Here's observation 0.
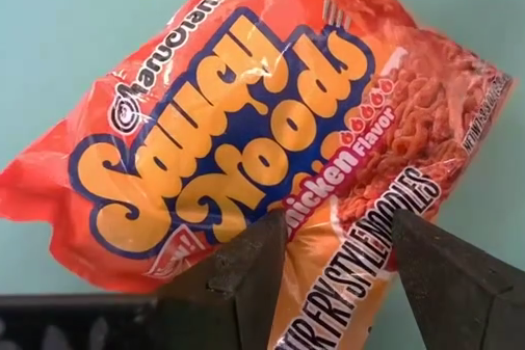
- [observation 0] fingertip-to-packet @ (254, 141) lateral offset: left: 0.026 m
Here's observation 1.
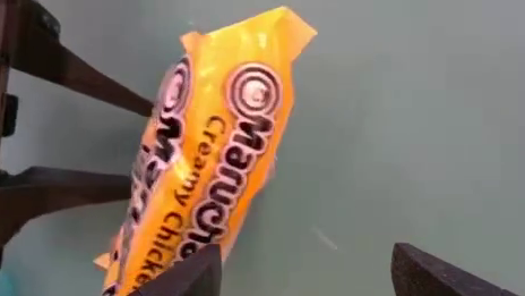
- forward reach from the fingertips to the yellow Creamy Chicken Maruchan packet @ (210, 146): 0.014 m
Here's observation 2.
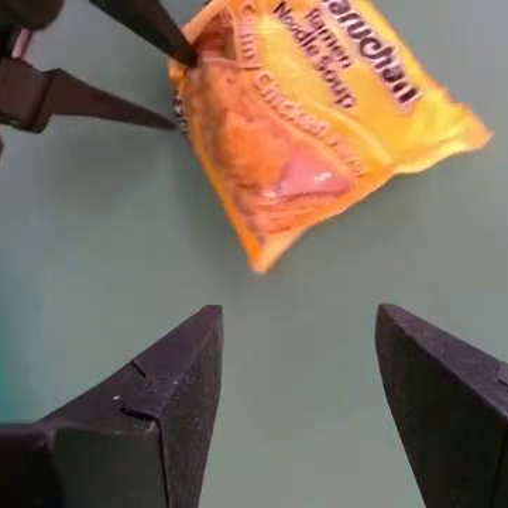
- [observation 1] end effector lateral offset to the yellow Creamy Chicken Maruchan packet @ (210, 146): left: 0.032 m
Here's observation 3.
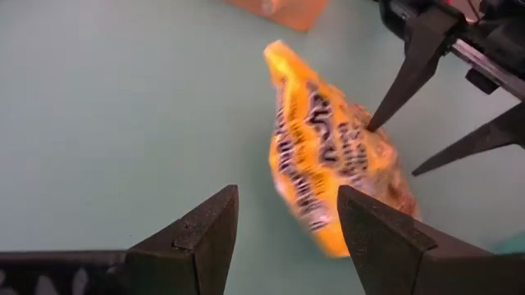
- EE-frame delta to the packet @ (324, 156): right: 0.021 m, then up: 0.004 m, then forward: 0.037 m
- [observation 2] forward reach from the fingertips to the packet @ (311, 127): 0.130 m
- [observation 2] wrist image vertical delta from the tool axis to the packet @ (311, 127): up: 0.035 m
